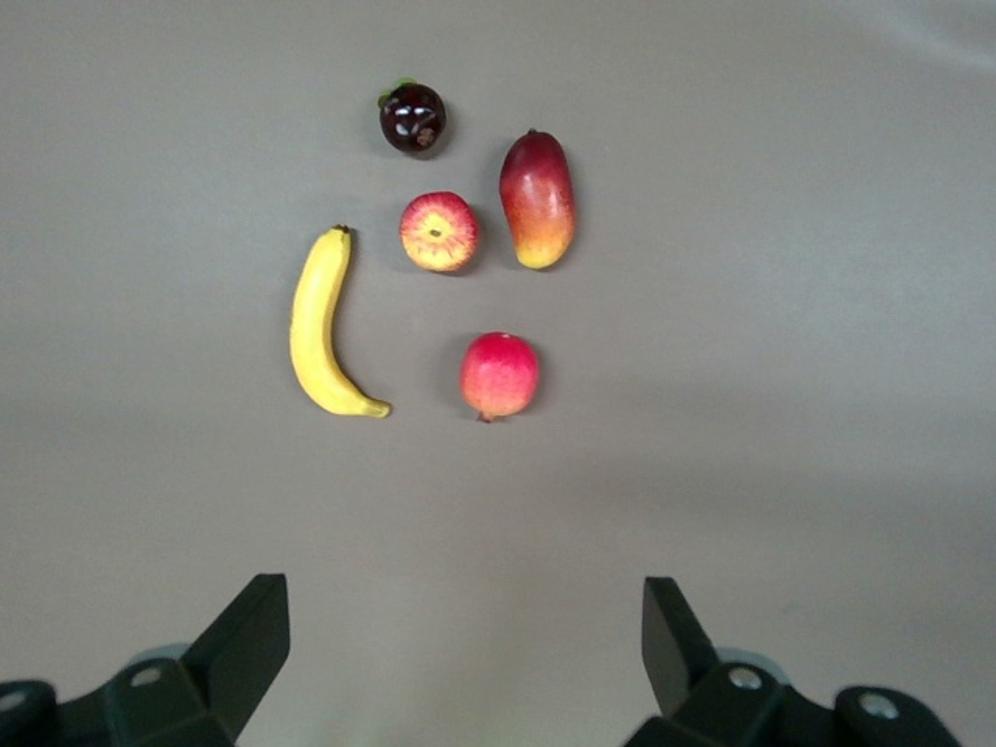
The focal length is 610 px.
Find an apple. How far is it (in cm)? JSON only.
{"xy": [438, 229], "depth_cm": 54.2}
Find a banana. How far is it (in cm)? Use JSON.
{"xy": [322, 380], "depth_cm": 59.2}
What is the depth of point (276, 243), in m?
0.610
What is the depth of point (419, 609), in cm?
65.6
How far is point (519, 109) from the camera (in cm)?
58.5
